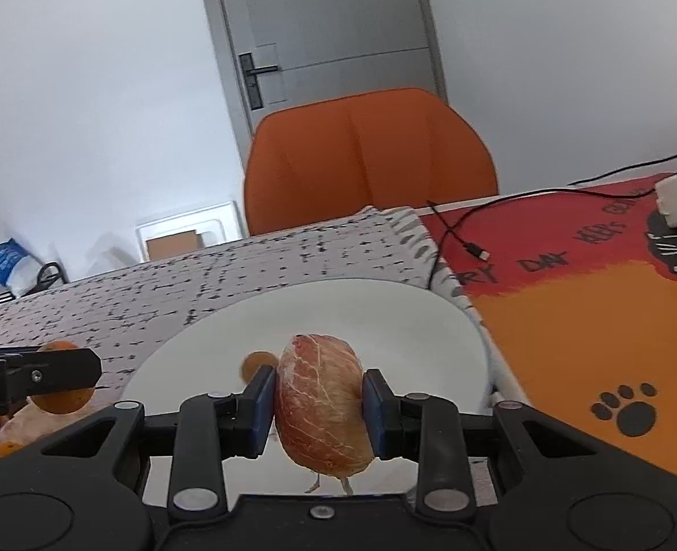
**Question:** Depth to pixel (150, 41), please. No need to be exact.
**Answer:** The z-distance from the camera to pixel (150, 41) is 57 in.

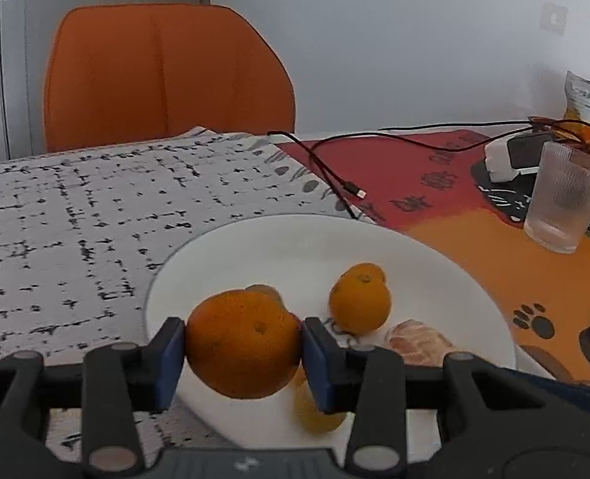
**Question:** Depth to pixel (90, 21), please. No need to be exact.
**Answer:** The z-distance from the camera to pixel (90, 21) is 24 in.

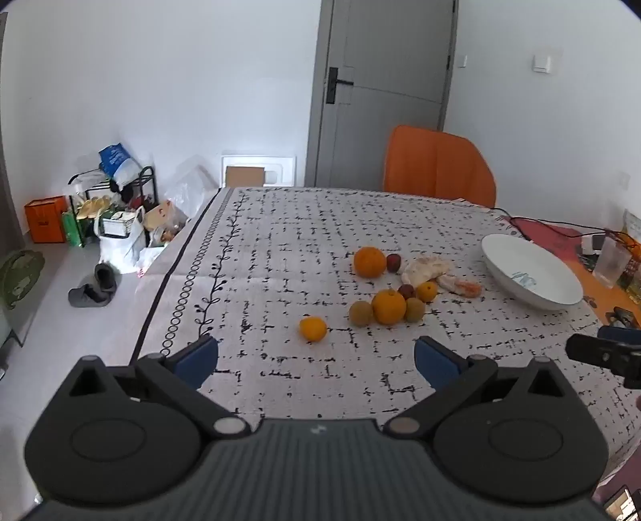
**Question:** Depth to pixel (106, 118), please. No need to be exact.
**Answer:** The z-distance from the camera to pixel (106, 118) is 56 in.

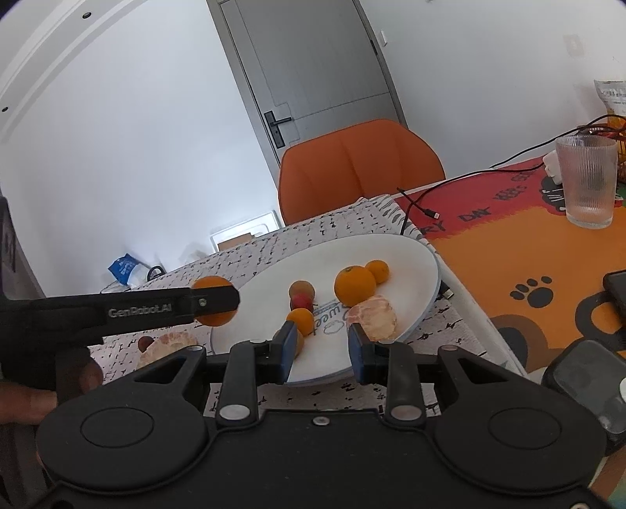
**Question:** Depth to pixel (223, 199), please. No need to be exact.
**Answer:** The z-distance from the camera to pixel (223, 199) is 69 in.

